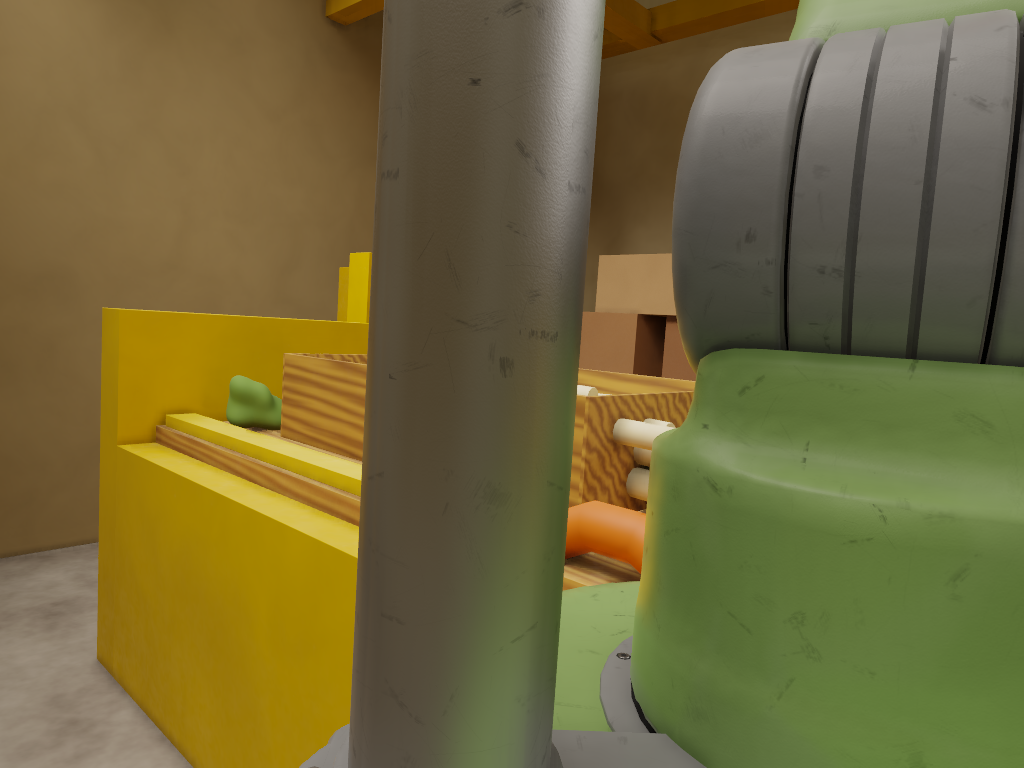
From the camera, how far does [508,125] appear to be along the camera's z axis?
0.465ft

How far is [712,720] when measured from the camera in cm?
20.1

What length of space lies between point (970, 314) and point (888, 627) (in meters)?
0.083

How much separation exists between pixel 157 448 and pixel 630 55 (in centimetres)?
446.4

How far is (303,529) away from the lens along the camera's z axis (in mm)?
1519

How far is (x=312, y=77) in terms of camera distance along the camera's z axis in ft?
13.996

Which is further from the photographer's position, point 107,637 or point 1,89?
point 1,89

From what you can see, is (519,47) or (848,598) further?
(848,598)

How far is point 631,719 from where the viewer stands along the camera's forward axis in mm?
236

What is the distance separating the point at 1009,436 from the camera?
0.576 feet

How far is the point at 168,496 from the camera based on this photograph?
6.547 ft

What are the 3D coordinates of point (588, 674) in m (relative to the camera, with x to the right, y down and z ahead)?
(0.030, 0.113, 0.269)

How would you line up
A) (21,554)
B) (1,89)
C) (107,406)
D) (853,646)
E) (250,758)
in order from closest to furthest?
(853,646)
(250,758)
(107,406)
(1,89)
(21,554)

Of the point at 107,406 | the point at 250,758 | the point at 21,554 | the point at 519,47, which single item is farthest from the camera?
the point at 21,554

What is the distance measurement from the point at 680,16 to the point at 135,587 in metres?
4.202

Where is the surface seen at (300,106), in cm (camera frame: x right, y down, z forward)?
(-129.9, -170.4, 422.7)

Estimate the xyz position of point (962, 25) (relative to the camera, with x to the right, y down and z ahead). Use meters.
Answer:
(0.124, -0.099, 0.190)

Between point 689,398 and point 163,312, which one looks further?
point 163,312

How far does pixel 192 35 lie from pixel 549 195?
4.388m

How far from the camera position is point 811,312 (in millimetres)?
199

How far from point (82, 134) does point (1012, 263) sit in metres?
4.113

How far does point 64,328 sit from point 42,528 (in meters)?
1.008

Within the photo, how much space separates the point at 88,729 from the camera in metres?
2.051
